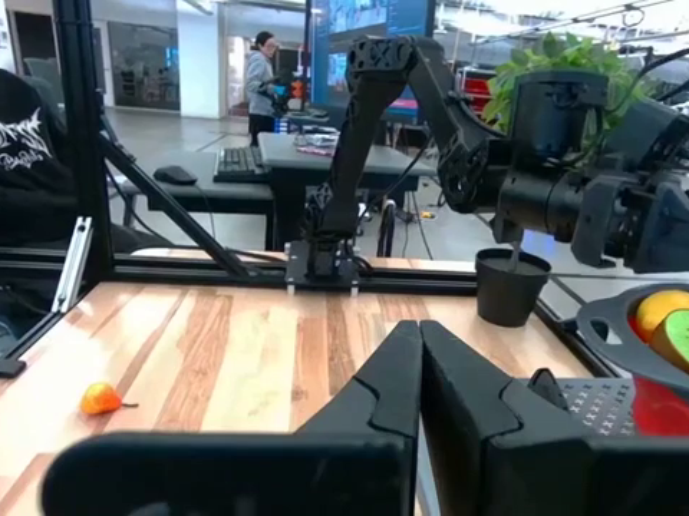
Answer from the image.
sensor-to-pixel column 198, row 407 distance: 19.8 inches
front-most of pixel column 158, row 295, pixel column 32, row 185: pixel column 158, row 295
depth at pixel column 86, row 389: 20.5 inches
